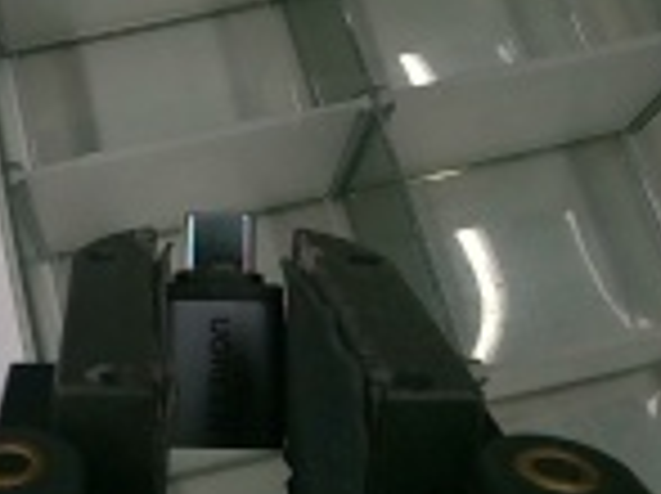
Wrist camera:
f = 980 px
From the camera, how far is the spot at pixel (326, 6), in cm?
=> 18.5 centimeters
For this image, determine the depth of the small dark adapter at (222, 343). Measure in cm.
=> 10.4 centimeters
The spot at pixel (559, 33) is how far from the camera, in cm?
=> 22.7 centimeters
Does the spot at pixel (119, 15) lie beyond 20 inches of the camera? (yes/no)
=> no
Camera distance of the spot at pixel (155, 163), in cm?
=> 16.5 centimeters
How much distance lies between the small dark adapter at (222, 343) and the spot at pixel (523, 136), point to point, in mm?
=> 116 millimeters
